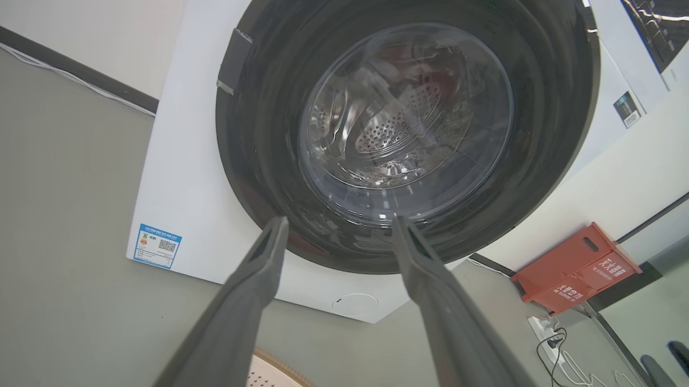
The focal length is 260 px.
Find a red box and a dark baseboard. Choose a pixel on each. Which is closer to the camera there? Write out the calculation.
Red box: at (587, 264), depth ≈ 103.4 cm
Dark baseboard: at (140, 100), depth ≈ 72.0 cm
Comparison: 72.0 < 103.4
Closer: dark baseboard
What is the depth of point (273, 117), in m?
0.31
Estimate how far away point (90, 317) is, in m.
0.38
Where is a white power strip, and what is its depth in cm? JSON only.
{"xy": [544, 332], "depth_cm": 96.6}
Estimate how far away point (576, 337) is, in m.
1.13
